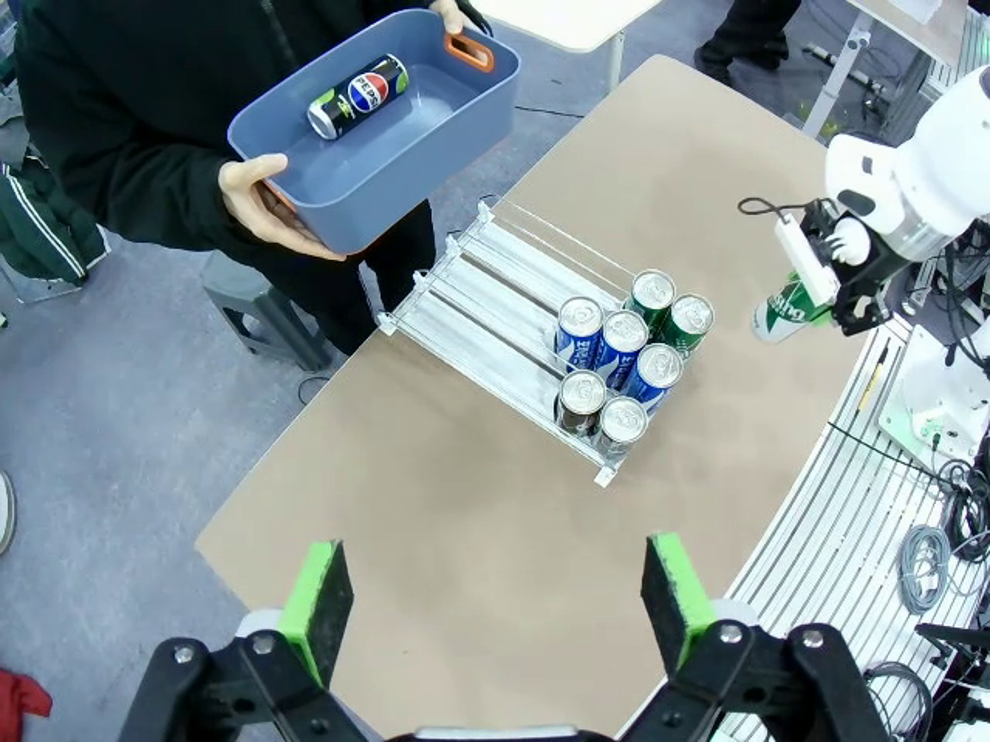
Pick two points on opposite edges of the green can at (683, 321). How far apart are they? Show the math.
Physical size ≈ 4.6 cm
Endpoints: (670, 313), (704, 335)
Size in the image = sqrt((704 - 670)^2 + (335 - 313)^2) = 40 px
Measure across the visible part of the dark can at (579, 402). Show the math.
Physical size ≈ 4.7 cm
Endpoints: (559, 396), (600, 408)
Size in the image = sqrt((600 - 559)^2 + (408 - 396)^2) = 43 px
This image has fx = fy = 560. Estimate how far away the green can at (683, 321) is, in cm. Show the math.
Depth = focal length * physical size / size in the image = 560 * 4.6 / 40 = 64.4 cm
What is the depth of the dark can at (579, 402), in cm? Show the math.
Depth = focal length * physical size / size in the image = 560 * 4.7 / 43 = 61.2 cm
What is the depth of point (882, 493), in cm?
77.8
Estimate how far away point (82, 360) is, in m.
1.78
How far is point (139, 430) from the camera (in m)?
1.68
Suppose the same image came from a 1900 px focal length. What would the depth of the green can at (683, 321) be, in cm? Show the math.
Depth = focal length * physical size / size in the image = 1900 * 4.6 / 40 = 218.5 cm
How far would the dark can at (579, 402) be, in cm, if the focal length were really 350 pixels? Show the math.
Depth = focal length * physical size / size in the image = 350 * 4.7 / 43 = 38.3 cm
